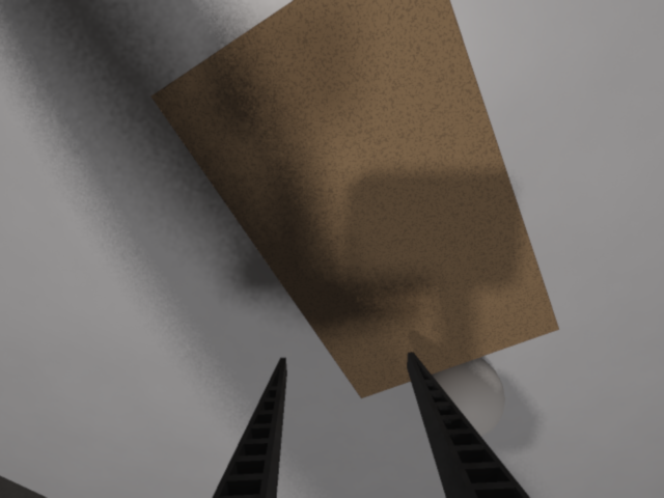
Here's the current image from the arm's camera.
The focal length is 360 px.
**Which one is less deep in the scene, the box @ (368, 183) or the ball @ (475, 392)?**
box

**Report the depth value at point (137, 260). (in millimeters)**
245

**Need the farther of point (555, 400) and point (492, 252) from the camera.**
point (555, 400)

**From where this photo was taken, how far away is point (409, 327) in millimeters?**
222

**Report the point-to-point distance between point (584, 464) and the box @ (368, 183). (in millimeters)**
338

**Depth-wise, point (584, 464) or point (142, 142): which comes first?**
point (142, 142)

